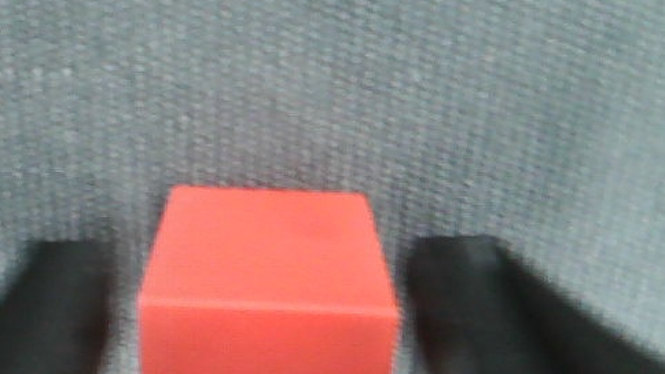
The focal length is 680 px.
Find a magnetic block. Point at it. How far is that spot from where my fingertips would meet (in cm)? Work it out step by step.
Where the fingertips would meet: at (255, 268), depth ≈ 12.0 cm
Magnetic block: at (271, 318), depth ≈ 8.6 cm
Forward = object depth - fingertip depth = 8.6 - 12.0 = -3.4 cm
Right of the fingertips ≈ 0.2 cm
Down from the fingertips ≈ -0.2 cm
Distance = sqrt(forward^2 + right^2 + down^2) = sqrt((-3.4)^2 + 0.2^2 + (-0.2)^2) = 3.4 cm
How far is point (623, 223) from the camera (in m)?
0.114
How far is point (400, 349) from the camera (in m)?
0.119
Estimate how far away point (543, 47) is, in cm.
10.4
